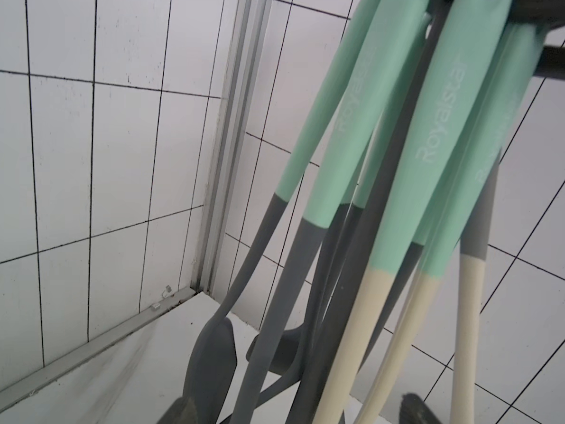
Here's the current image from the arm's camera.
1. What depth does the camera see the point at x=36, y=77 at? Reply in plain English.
Around 11.1in.
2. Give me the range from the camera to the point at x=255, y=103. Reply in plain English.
Roughly 18.1in from the viewpoint.
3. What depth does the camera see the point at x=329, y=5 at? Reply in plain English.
Roughly 15.3in from the viewpoint.
